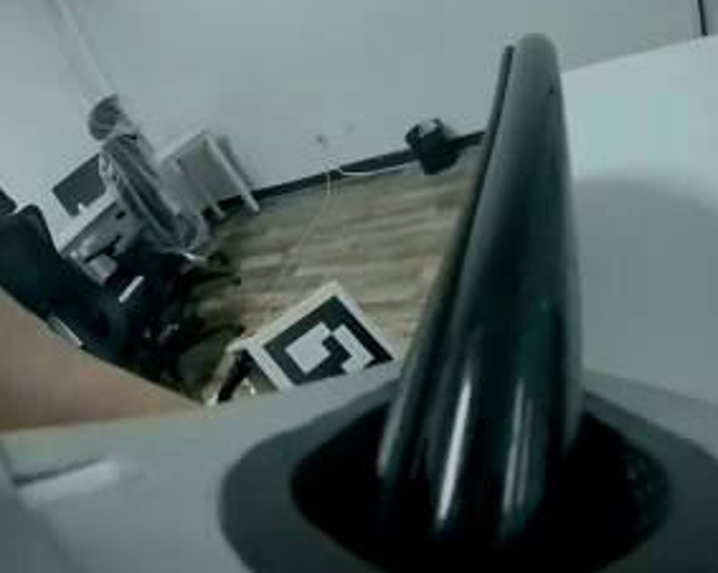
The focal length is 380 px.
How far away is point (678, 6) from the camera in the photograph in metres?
0.94

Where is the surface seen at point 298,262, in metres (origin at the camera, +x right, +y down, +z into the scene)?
(-0.321, -0.121, 2.119)

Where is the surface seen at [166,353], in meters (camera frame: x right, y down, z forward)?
(-0.876, 0.325, 1.833)

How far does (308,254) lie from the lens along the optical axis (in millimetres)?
2125

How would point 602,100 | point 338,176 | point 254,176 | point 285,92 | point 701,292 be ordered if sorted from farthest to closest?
point 254,176 > point 338,176 > point 285,92 > point 602,100 > point 701,292

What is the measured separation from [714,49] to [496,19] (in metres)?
1.40

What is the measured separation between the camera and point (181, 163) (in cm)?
304.2

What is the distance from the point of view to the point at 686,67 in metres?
0.33

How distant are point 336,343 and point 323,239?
1951mm

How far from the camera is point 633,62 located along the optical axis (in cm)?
42.0

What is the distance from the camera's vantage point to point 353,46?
182.4cm

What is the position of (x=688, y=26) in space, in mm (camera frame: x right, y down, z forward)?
(1372, -1072, 971)

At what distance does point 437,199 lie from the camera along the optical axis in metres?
1.85

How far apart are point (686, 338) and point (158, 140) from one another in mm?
3711

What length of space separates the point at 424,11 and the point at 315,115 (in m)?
0.98

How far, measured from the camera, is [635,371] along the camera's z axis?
19.7 centimetres

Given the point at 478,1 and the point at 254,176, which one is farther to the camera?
the point at 254,176

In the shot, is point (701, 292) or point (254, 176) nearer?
point (701, 292)

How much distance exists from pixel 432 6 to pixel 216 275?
1873 mm

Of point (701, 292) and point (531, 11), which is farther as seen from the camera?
point (531, 11)

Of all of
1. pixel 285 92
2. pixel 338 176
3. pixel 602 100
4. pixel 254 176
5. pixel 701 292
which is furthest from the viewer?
pixel 254 176

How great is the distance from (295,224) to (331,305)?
7.562 feet

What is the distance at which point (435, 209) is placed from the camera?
5.909 ft
